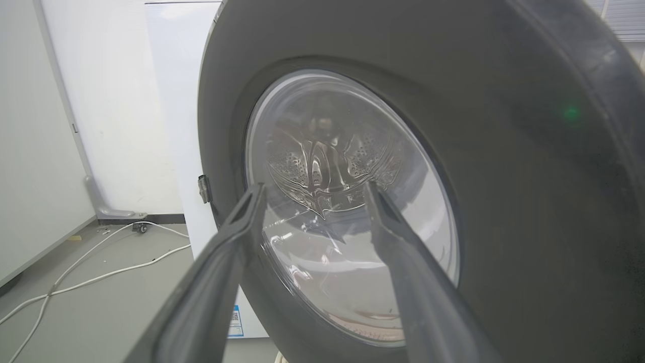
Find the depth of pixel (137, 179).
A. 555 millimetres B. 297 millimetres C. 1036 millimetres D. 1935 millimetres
C
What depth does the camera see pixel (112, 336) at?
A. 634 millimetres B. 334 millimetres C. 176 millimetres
A
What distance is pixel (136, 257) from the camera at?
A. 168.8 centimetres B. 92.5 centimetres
B
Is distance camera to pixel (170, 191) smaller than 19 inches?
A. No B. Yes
A
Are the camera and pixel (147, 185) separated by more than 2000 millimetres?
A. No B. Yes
A
